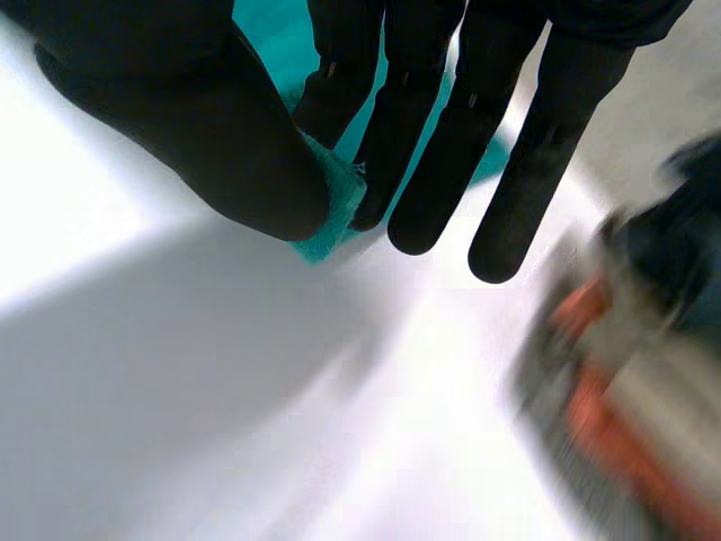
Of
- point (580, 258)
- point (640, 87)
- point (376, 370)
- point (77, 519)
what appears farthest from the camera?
point (640, 87)

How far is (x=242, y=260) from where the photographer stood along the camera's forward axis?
0.659ft

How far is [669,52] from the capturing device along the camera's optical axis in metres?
0.499

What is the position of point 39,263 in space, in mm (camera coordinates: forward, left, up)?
(154, 111, 1)

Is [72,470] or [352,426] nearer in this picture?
[72,470]

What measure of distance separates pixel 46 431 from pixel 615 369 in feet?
0.792

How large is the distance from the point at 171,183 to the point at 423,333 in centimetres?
14.9

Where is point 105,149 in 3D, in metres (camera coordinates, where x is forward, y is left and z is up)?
(0.191, 0.109, 0.051)

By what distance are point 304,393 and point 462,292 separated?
135mm

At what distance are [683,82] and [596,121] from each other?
0.093 metres

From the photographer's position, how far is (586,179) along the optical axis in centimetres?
59.4

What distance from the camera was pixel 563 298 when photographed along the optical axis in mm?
356

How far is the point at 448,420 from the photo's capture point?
22.8cm

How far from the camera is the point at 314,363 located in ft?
0.651

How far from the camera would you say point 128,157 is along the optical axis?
0.642 feet

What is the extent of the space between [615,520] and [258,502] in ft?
0.644

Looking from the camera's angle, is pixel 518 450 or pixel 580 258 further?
pixel 580 258

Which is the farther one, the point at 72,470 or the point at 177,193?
the point at 177,193

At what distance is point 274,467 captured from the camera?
167mm

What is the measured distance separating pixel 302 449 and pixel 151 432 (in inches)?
2.30

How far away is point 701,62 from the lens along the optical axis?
1.601 feet

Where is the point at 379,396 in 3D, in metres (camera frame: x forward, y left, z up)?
(0.211, -0.011, -0.061)

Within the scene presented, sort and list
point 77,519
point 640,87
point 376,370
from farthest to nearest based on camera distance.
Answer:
point 640,87, point 376,370, point 77,519
